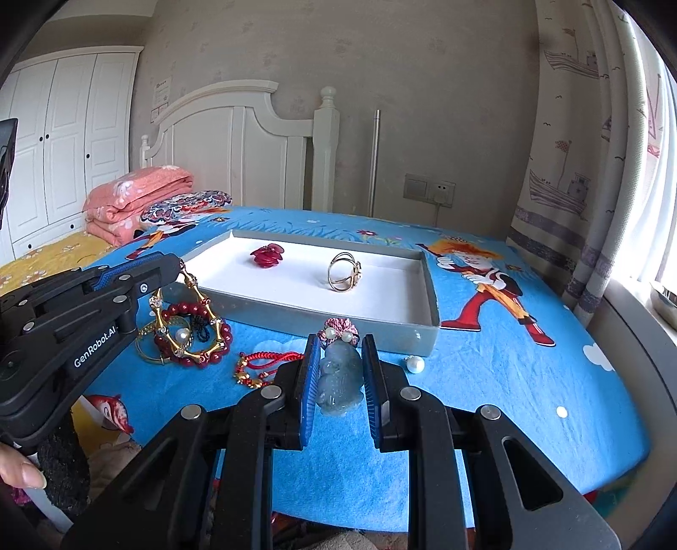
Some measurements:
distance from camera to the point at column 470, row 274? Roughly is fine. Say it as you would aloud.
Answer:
Thirty-six centimetres
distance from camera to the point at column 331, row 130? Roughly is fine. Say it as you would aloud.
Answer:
Eighty-one centimetres
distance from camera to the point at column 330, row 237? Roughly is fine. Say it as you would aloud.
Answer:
Forty-six centimetres
